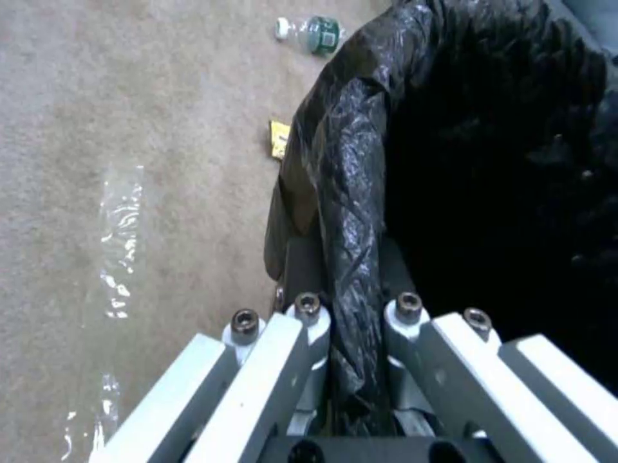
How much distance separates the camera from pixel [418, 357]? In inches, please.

3

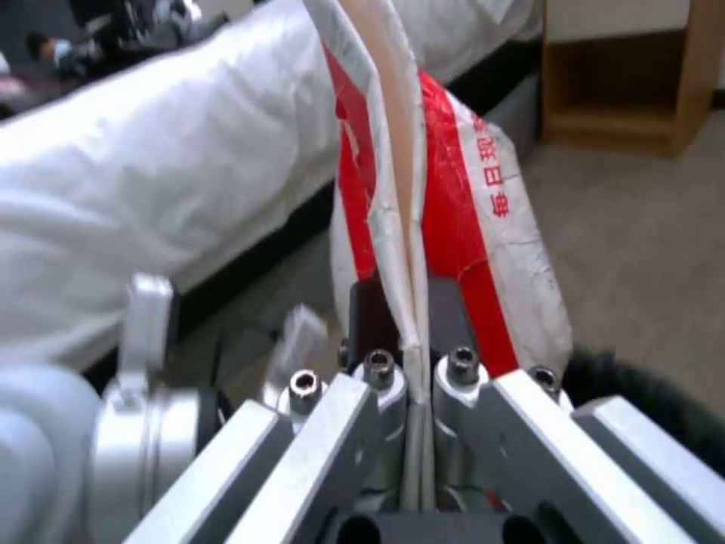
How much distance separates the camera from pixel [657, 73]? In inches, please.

48

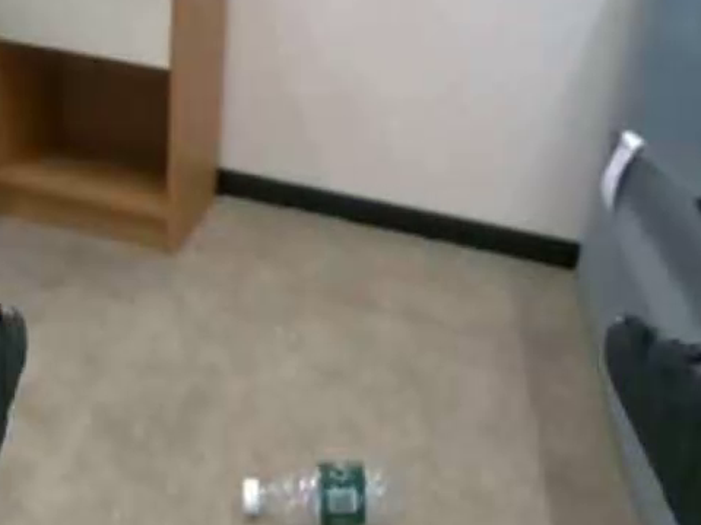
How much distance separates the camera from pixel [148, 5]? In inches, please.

50

